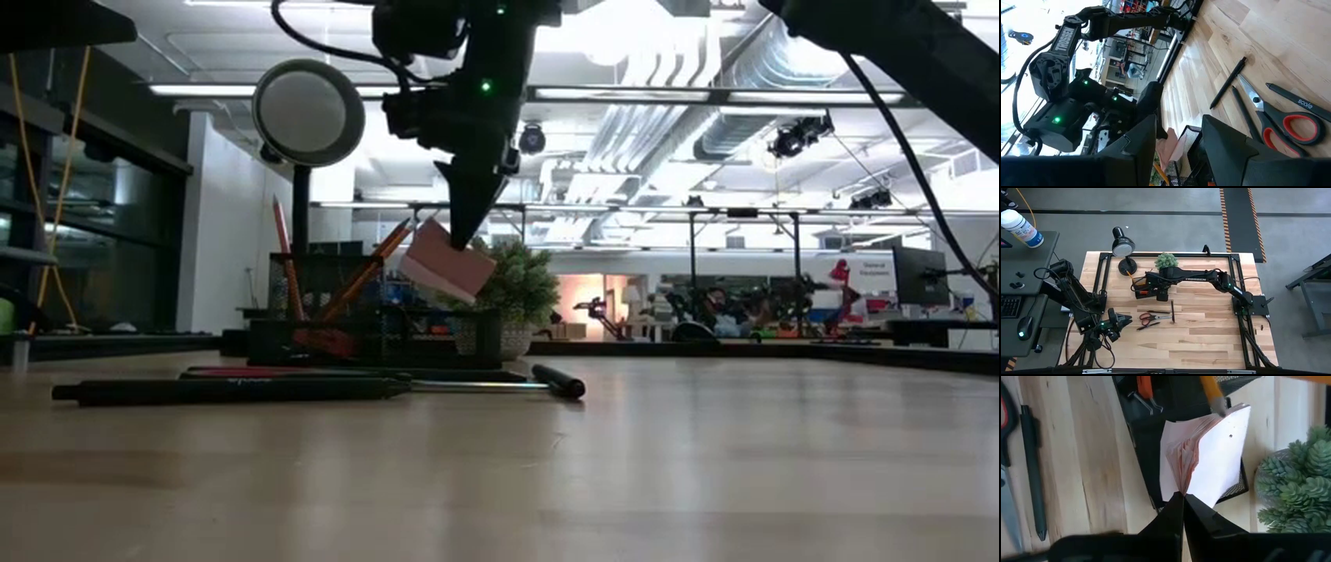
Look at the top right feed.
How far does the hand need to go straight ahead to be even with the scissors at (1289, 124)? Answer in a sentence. The approach-axis offset between the TCP and the scissors at (1289, 124) is 10.4 centimetres.
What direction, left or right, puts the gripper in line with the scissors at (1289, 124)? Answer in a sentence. The lateral correction needed for the scissors at (1289, 124) is to the right.
